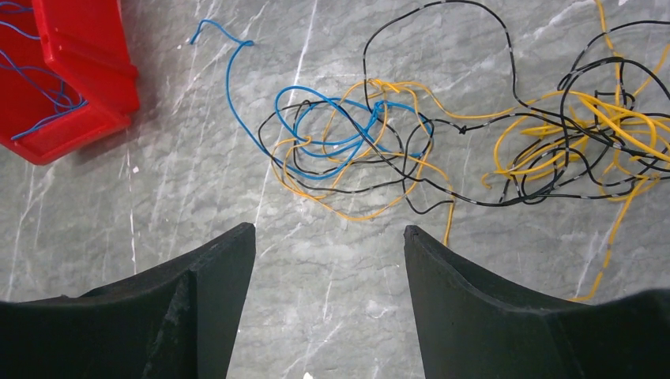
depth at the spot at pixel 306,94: 270 millimeters.
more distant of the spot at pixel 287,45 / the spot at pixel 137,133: The spot at pixel 137,133.
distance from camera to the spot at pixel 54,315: 46 millimeters.
